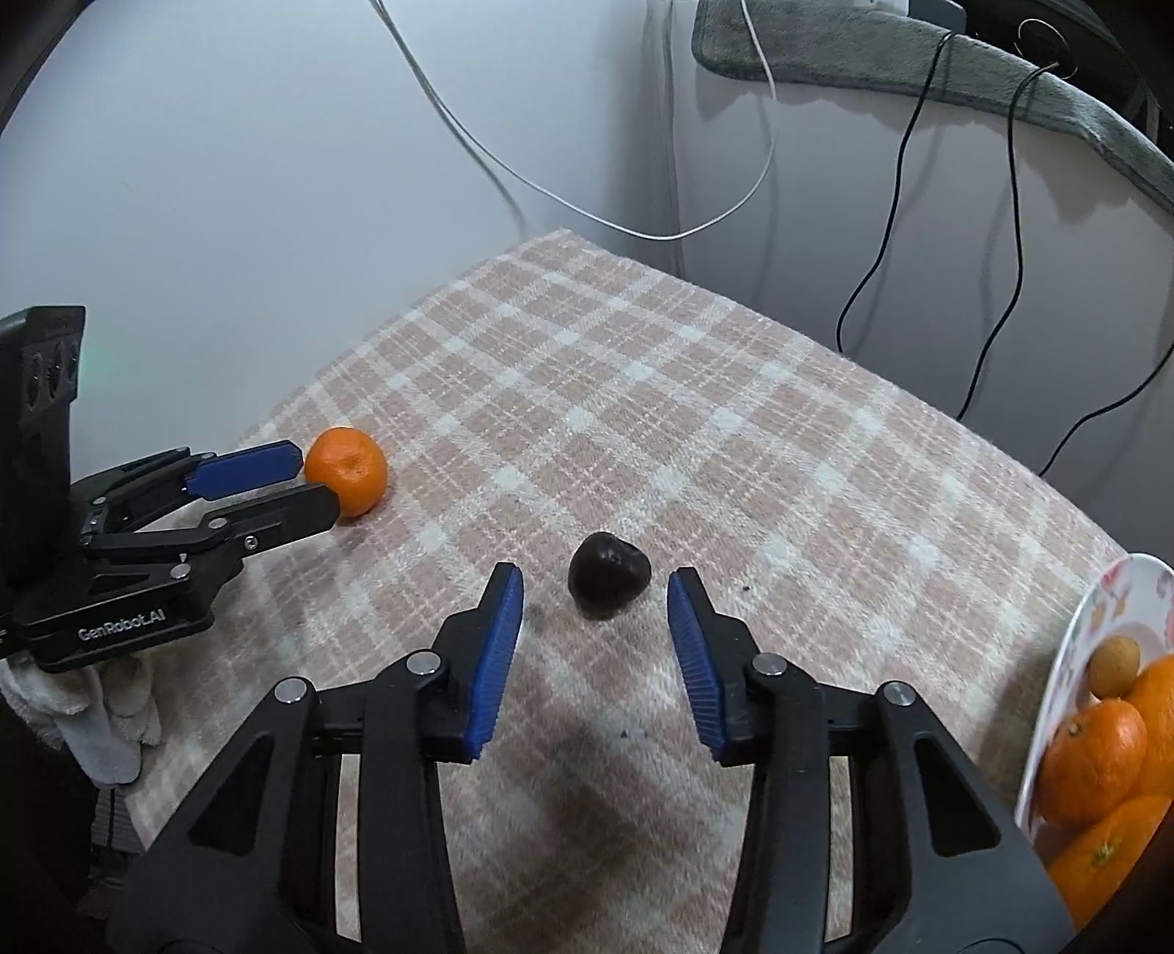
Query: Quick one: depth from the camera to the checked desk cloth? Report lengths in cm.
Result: 19.7
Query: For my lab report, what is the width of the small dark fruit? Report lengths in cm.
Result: 2.6
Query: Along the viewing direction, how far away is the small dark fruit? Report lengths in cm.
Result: 13.0
